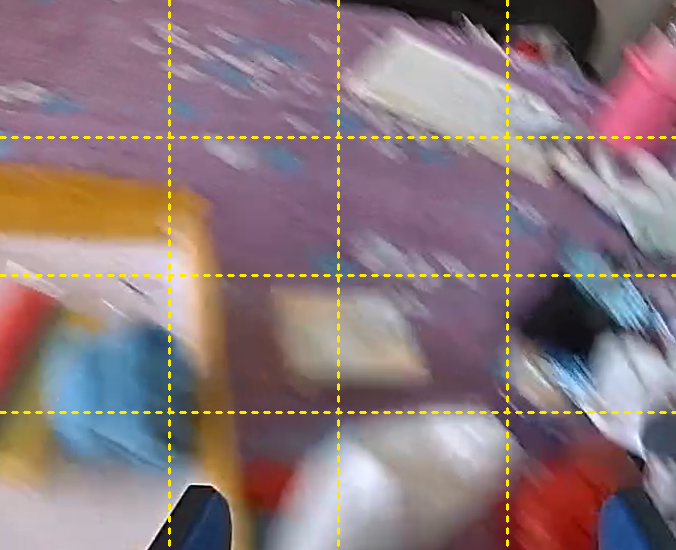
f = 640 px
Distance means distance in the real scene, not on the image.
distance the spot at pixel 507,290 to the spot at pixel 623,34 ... 183.4 centimeters
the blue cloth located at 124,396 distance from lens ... 20.1 centimeters
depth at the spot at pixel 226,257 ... 33.4 centimeters
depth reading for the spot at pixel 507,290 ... 39.0 centimeters
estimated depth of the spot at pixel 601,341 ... 32.6 centimeters
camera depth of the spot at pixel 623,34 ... 182.2 centimeters
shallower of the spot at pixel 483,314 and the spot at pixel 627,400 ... The spot at pixel 627,400
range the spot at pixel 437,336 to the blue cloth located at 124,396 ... 18.6 centimeters
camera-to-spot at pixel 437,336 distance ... 33.8 centimeters
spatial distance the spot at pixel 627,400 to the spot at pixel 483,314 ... 11.2 centimeters
